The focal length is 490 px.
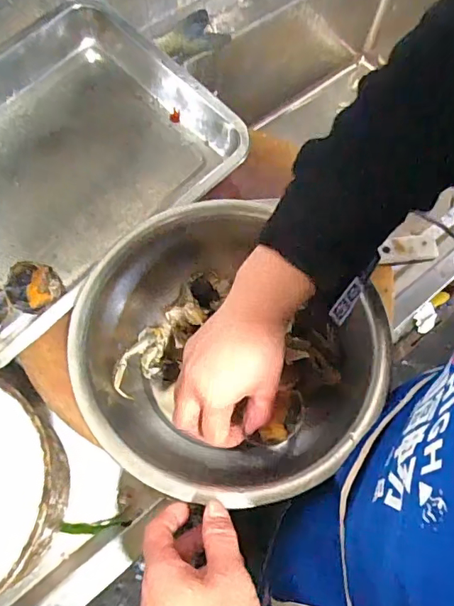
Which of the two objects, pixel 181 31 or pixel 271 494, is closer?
pixel 271 494

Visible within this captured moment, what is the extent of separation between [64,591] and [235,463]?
0.199 metres

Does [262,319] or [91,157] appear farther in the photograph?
[91,157]

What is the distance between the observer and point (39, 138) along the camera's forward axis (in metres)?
0.570

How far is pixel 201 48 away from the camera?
0.717 metres

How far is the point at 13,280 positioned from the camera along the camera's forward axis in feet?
1.668

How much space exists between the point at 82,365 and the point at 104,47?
423mm

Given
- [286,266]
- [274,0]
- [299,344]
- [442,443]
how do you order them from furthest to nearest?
[274,0]
[299,344]
[286,266]
[442,443]

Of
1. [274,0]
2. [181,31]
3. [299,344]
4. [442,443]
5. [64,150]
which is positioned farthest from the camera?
[274,0]

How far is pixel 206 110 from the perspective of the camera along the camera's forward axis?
55.4 cm

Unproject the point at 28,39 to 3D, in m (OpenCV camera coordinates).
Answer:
(-0.240, -0.318, 0.587)

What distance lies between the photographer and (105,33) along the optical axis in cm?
60.0

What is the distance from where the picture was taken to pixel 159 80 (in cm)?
57.8

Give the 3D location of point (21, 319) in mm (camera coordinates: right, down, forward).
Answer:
(-209, 17, 498)

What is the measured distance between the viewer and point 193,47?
712mm

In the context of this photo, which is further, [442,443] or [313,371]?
[313,371]

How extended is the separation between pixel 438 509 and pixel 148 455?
0.248 m

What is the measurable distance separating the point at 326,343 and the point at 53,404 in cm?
27.2

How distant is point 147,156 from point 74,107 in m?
0.106

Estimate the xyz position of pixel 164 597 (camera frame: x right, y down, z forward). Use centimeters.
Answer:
(-3.6, 16.7, 27.9)

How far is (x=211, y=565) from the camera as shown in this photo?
29.7 centimetres

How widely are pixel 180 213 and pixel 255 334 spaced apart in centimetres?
17.5

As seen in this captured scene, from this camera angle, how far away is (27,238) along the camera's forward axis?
0.536m
